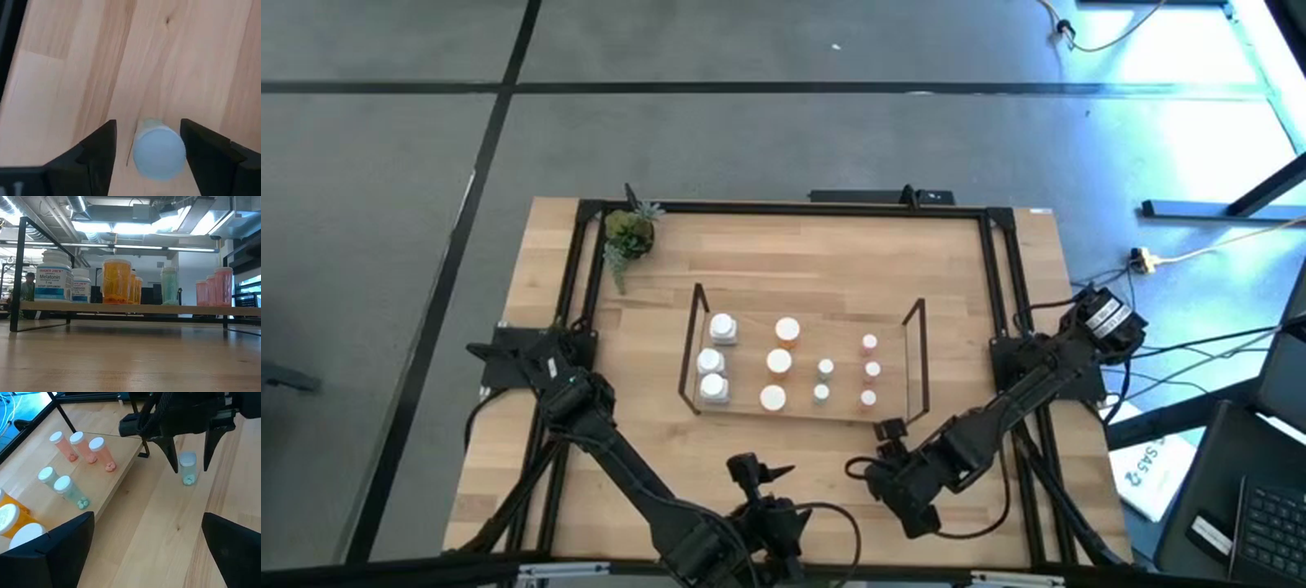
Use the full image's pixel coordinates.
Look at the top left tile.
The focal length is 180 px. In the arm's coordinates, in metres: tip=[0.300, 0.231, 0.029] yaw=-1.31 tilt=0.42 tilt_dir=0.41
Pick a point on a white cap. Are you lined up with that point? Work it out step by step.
White cap: at (158, 150)
Where the gripper would land: (149, 128)
Error right in the image: about 0.004 m
Error up in the image: about -0.008 m
Image right, in the arm's axes = (cos(yaw), sin(yaw)) = (cos(-1.31), sin(-1.31)) = (0.258, -0.966)
Image up, in the arm's axes = (-sin(yaw), cos(yaw)) = (0.966, 0.258)
Move = error right * image right + error up * image up = 0.004 * (0.258, -0.966) + (-0.008) * (0.966, 0.258) = (-0.007, -0.006) m
Target = tip + move = (0.300, 0.231) + (-0.007, -0.006) = (0.293, 0.225) m
Length of the move = sqrt((-0.007)^2 + (-0.006)^2) = 0.009 m
Lined up (within 0.02 m)? 0.009 < 0.02, so yes
